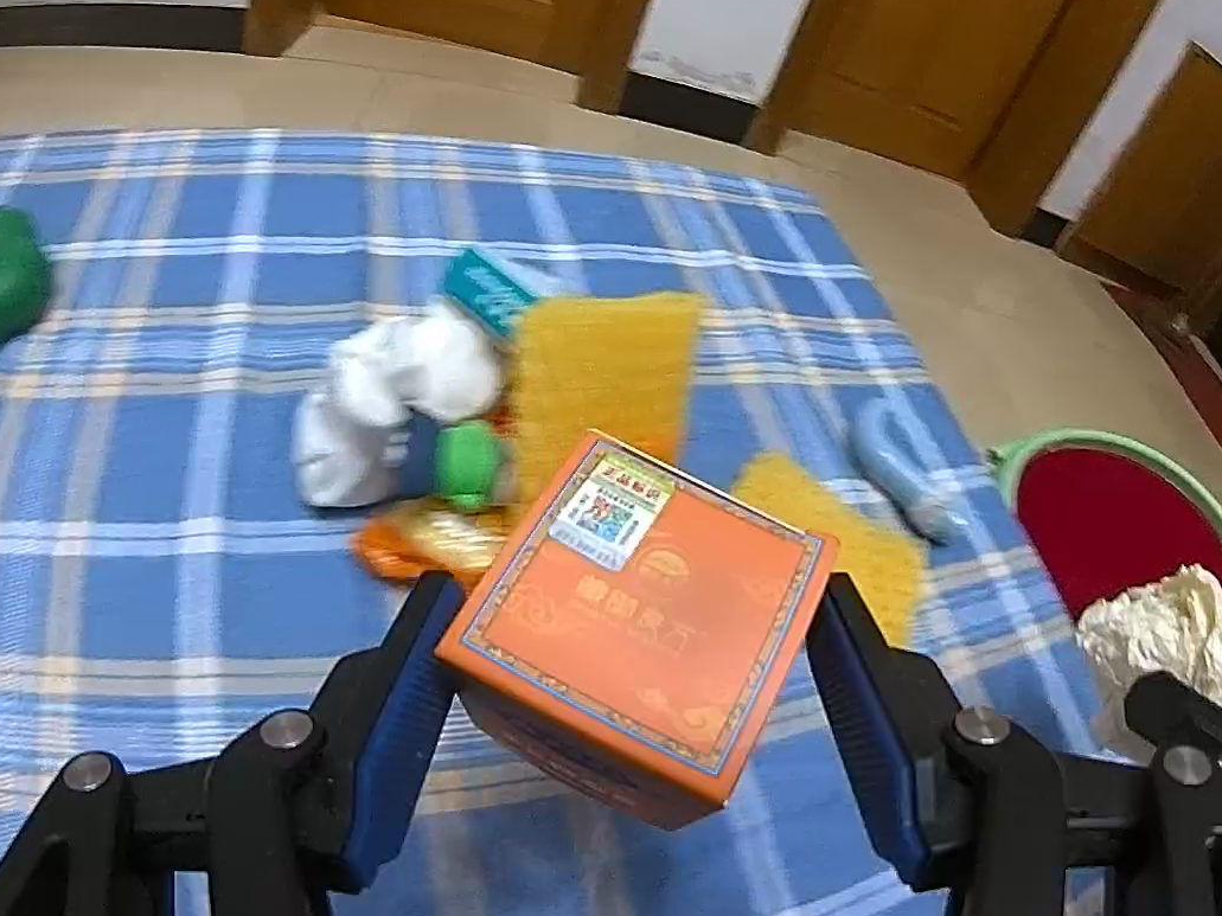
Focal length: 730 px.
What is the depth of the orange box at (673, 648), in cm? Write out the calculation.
True size ≈ 4.2 cm
Opposite edges: (495, 561), (775, 698)
Apparent size = √((775 - 495)² + (698 - 561)²) = 312 px
Distance = focal length · true size / apparent size = 730 · 4.2 / 312 = 9.8 cm
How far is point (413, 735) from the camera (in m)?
0.081
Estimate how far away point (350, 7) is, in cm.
174.9
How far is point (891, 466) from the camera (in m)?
0.296
